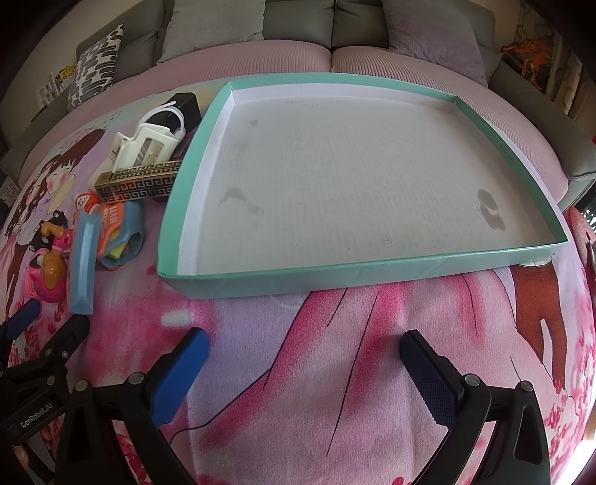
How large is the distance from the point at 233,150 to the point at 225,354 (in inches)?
5.89

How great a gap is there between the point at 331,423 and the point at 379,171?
15.8 centimetres

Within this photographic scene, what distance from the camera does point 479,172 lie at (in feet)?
0.512

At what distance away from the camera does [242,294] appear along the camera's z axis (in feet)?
0.344

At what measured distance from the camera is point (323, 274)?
0.303ft

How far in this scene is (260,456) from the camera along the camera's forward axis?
0.252 ft

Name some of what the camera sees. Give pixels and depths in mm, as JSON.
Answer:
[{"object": "teal tray", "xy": [357, 274], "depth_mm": 96}]

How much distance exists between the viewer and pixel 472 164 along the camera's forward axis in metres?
0.161

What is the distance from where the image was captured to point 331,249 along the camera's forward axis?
122 mm

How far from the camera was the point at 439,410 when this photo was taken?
0.202 ft

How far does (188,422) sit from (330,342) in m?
0.083

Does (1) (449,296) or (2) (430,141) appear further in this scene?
(2) (430,141)

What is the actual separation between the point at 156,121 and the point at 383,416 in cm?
26.2

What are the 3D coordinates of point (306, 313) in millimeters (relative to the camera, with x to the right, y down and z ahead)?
(2, 24, 110)

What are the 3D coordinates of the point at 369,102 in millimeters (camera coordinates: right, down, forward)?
(76, -181, 203)

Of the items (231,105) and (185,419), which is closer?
(185,419)

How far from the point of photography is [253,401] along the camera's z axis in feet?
0.295
